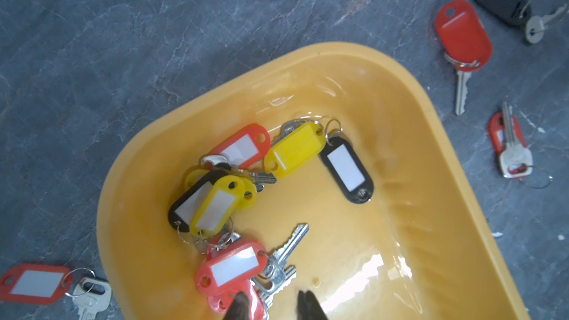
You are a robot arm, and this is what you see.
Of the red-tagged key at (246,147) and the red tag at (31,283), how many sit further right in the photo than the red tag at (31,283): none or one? one
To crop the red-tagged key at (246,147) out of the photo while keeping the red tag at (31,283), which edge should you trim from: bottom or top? top
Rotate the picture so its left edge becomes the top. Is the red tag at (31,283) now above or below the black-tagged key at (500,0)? above
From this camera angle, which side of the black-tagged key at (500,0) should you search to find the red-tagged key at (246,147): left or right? left
